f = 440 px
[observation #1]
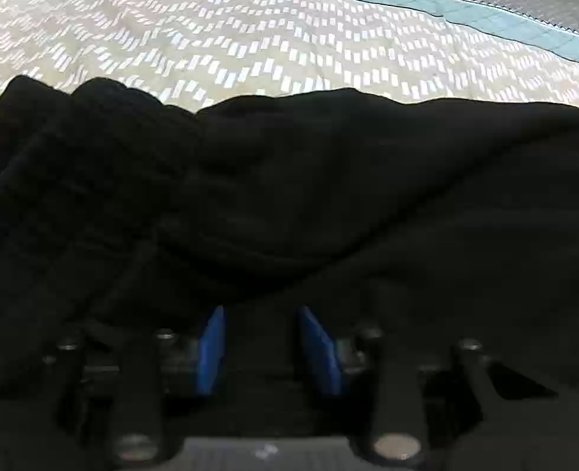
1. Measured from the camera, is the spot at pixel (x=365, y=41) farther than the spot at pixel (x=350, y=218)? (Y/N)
Y.
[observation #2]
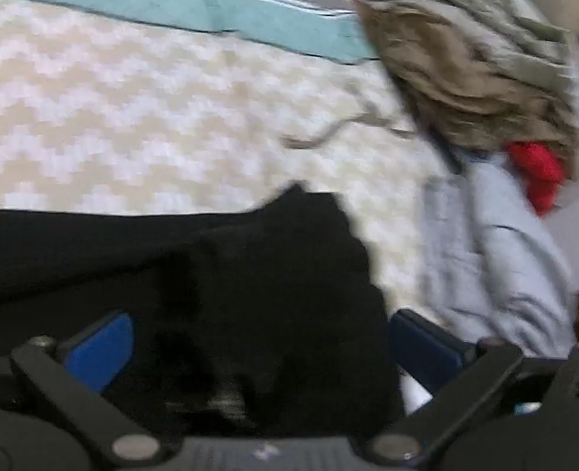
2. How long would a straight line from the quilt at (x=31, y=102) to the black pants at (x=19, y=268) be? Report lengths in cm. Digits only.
8.7
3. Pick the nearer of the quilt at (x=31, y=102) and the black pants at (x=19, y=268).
black pants
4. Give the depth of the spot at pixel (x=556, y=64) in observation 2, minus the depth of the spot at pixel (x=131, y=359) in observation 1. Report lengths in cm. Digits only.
23.7
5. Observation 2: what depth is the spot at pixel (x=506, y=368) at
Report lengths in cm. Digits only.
7.8
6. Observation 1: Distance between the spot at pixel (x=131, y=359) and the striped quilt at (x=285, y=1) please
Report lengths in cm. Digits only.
33.8
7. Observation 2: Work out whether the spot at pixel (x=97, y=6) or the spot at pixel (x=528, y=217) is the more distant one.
spot at pixel (x=528, y=217)
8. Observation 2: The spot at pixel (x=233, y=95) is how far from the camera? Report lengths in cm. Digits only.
26.6
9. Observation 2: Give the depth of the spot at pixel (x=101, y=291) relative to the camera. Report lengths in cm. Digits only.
15.7
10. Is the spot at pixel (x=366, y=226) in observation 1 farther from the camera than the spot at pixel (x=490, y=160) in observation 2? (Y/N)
N.
